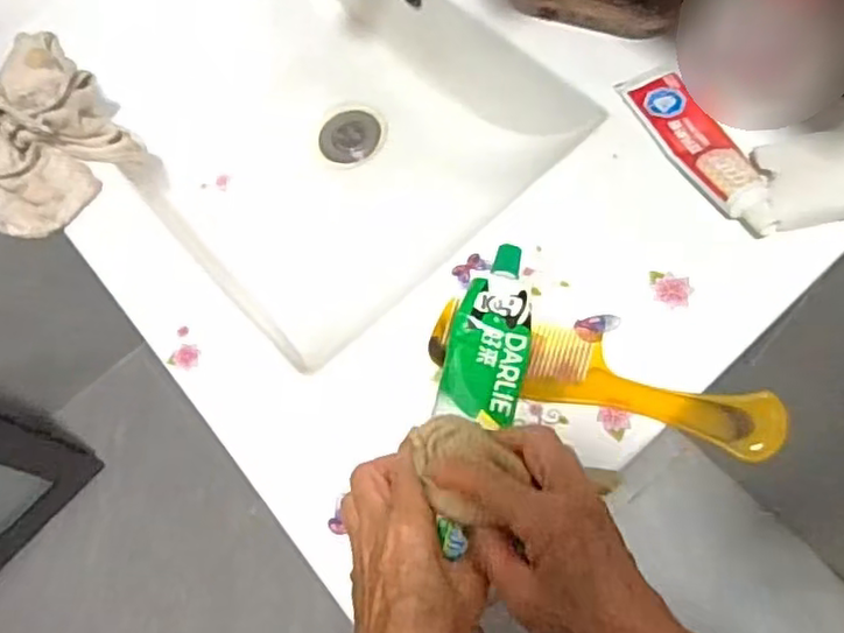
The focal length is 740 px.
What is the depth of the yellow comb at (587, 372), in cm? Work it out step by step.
Edges: (433, 329), (788, 428)
Physical size ≈ 22.1 cm
Size in the image = √((788 - 433)² + (428 - 329)²) = 369 px
Depth = focal length · physical size / size in the image = 740 · 22.1 / 369 = 44.3 cm
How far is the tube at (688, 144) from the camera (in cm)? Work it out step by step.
Edges: (642, 79), (773, 232)
Physical size ≈ 13.5 cm
Size in the image = √((773 - 642)² + (232 - 79)²) = 201 px
Depth = focal length · physical size / size in the image = 740 · 13.5 / 201 = 49.7 cm
